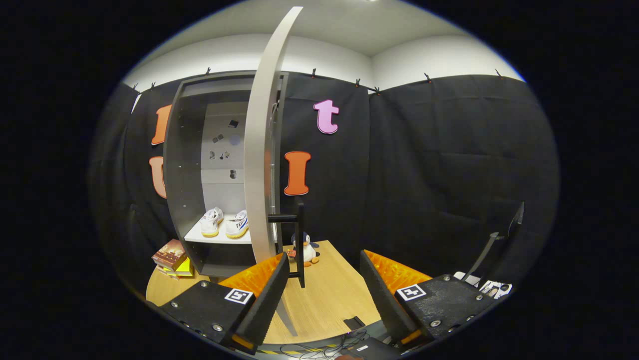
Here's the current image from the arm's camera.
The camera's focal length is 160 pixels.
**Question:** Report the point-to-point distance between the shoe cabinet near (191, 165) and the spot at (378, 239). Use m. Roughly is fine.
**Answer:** 1.28m

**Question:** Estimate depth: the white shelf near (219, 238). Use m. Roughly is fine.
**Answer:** 0.45m

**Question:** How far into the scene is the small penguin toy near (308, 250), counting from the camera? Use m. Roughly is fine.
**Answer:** 0.80m

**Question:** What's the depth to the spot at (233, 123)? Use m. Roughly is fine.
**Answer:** 0.62m

